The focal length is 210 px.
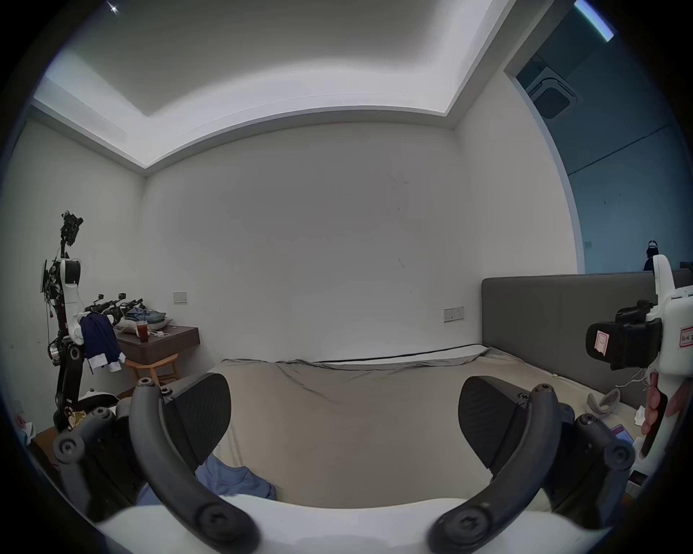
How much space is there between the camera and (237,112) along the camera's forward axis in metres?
1.228

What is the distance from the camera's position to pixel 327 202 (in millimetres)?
1379

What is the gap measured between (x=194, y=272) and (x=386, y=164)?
173.5 centimetres

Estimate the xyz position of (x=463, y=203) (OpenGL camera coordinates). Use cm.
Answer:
(91.0, 58.1, -136.4)

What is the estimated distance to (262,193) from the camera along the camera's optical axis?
1.384m

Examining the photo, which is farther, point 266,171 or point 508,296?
point 266,171

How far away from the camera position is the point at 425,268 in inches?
53.70

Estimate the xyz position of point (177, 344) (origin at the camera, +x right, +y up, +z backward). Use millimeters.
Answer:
(-1217, -479, -1089)

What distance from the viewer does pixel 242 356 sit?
1.362 meters

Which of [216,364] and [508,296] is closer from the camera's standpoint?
[508,296]

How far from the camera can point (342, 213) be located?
1.377 metres

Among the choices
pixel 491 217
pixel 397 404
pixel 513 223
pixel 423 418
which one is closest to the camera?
pixel 423 418

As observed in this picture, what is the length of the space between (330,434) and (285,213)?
1345 millimetres

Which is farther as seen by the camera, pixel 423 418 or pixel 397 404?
pixel 397 404

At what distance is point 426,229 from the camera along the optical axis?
1.366 meters

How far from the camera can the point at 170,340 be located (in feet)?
3.399

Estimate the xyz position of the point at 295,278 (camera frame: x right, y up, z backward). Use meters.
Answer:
(-0.349, -0.005, -1.373)

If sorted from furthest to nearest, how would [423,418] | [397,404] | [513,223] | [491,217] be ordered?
[491,217]
[513,223]
[397,404]
[423,418]

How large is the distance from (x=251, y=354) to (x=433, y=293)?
4.597ft

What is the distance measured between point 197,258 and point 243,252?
45.2 cm

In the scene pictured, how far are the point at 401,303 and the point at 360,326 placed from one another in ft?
1.062

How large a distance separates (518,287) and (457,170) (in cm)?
103.4

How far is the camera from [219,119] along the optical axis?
123.2cm
